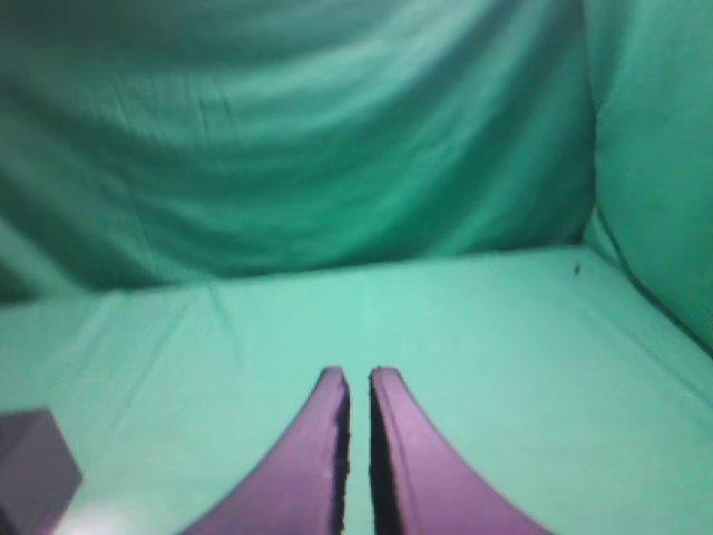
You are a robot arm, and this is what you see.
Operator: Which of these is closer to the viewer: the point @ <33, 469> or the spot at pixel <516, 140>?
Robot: The point @ <33, 469>
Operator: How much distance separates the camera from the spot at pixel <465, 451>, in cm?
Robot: 42.3 cm
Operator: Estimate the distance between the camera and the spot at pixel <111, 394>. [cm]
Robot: 56.3 cm
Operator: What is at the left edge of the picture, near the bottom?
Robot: It is a dark grey, box-like object that is only partly in view.
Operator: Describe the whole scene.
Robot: A green surface fills the lower part of the view, with green fabric hanging behind it and along the right side. Two dark purplish gripper fingers reach in from the bottom, and part of a dark object shows at the lower left. The middle of the surface is clear.
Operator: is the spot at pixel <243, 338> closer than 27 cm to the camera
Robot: No
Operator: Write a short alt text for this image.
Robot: A robot gripper's two fingers point toward an empty area draped in green cloth.
